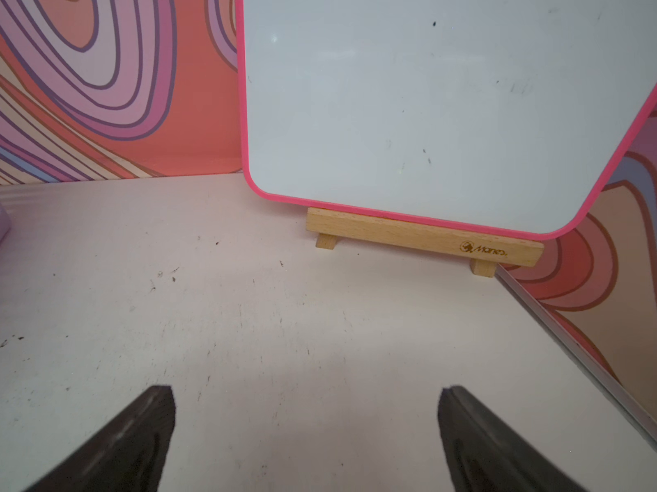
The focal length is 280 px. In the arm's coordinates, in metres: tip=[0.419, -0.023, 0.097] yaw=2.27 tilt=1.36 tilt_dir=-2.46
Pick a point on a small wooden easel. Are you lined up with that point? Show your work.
Small wooden easel: pixel (490, 250)
Spot straight below the gripper: (304, 481)
Gap right in the image ~ 0.154 m
Gap up in the image ~ 0.143 m
Image right, in the arm's axes = (cos(yaw), sin(yaw)) = (cos(2.27), sin(2.27)) = (-0.644, 0.765)
Image up, in the arm's axes = (-sin(yaw), cos(yaw)) = (-0.765, -0.644)
Move = gap right * image right + gap up * image up = 0.154 * (-0.644, 0.765) + 0.143 * (-0.765, -0.644) = (-0.209, 0.026) m
New position = tip + move = (0.419, -0.023) + (-0.209, 0.026) = (0.210, 0.003) m
Distance to move = sqrt((-0.209)**2 + 0.026**2) = 0.211 m
Lined up (within 0.02 m)? 0.211 >= 0.02, so no
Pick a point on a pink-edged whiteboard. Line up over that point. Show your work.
Pink-edged whiteboard: pixel (451, 113)
Spot straight below the gripper: (304, 481)
Gap right in the image ~ 0.097 m
Gap up in the image ~ 0.173 m
Image right, in the arm's axes = (cos(yaw), sin(yaw)) = (cos(2.27), sin(2.27)) = (-0.644, 0.765)
Image up, in the arm's axes = (-sin(yaw), cos(yaw)) = (-0.765, -0.644)
Move = gap right * image right + gap up * image up = 0.097 * (-0.644, 0.765) + 0.173 * (-0.765, -0.644) = (-0.195, -0.037) m
New position = tip + move = (0.419, -0.023) + (-0.195, -0.037) = (0.224, -0.060) m
Distance to move = sqrt((-0.195)**2 + (-0.037)**2) = 0.198 m
Lined up before moving (within 0.02 m)? 0.198 >= 0.02, so no
